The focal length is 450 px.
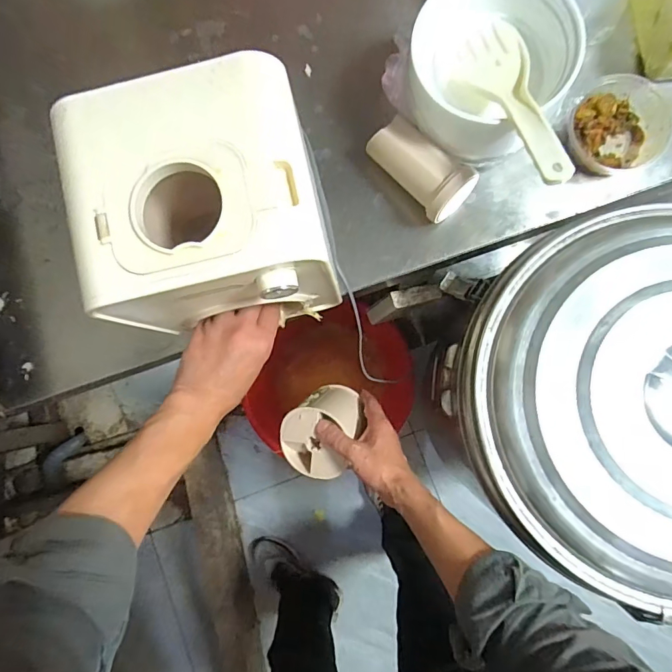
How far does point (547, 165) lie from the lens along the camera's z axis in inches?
16.23

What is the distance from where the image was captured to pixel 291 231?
309 mm

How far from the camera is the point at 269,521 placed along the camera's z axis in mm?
1265

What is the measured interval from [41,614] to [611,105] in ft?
2.377

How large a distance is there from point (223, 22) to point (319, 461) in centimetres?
59.6

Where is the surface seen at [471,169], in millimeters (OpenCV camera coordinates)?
(152, -187, 512)

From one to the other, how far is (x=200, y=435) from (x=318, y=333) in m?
0.789

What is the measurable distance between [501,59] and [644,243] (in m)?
0.253

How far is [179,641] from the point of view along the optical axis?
1.288 meters

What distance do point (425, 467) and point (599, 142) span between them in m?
0.974

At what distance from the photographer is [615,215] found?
507 mm

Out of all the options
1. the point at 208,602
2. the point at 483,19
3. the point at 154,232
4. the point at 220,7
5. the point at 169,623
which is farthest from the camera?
the point at 169,623

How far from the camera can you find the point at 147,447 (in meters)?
0.368

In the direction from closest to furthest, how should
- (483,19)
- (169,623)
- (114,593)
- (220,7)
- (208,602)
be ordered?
1. (114,593)
2. (483,19)
3. (220,7)
4. (208,602)
5. (169,623)

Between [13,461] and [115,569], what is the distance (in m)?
1.268

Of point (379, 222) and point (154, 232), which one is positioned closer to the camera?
point (154, 232)

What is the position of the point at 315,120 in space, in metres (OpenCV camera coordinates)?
(-0.026, -0.270, 0.570)

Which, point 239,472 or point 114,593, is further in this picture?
point 239,472

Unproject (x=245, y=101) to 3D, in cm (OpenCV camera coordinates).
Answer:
(-6.2, -16.0, 31.0)

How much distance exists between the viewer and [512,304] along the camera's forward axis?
0.490 metres

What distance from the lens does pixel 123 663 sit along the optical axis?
4.250 ft

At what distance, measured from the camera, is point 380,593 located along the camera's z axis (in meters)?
1.218

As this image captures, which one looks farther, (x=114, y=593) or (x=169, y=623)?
(x=169, y=623)
